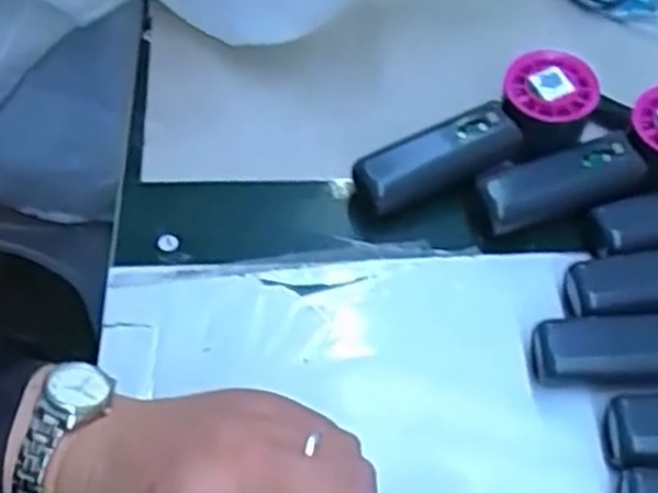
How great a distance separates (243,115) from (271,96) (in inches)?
1.01

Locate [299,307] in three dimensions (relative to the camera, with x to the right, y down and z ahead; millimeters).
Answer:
(-16, 35, 452)

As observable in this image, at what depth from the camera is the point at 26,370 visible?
0.348m

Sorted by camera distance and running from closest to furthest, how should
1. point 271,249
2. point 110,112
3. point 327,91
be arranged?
point 271,249 → point 327,91 → point 110,112

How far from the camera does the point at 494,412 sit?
42.1cm

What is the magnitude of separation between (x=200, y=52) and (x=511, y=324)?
0.291 m

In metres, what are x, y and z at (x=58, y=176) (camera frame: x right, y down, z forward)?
(-0.240, -0.062, 0.732)

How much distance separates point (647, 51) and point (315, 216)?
306mm

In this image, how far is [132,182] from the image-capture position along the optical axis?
0.494 m

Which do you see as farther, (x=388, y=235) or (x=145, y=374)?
(x=388, y=235)

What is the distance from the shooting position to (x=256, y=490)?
28.3cm

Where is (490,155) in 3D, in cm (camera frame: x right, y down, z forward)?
(9.9, -5.5, 48.6)

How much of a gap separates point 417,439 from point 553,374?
7.9cm

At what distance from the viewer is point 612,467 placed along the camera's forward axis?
0.401 m

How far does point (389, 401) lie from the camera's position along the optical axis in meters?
0.423

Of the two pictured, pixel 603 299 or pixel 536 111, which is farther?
pixel 536 111

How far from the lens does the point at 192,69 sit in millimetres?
572

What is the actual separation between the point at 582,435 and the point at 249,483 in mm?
207

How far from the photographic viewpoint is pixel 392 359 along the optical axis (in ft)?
1.443

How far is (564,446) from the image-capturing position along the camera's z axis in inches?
16.12

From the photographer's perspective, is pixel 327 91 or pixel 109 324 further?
pixel 327 91

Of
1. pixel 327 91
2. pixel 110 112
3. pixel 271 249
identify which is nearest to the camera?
pixel 271 249

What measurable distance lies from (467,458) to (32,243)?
0.606 m
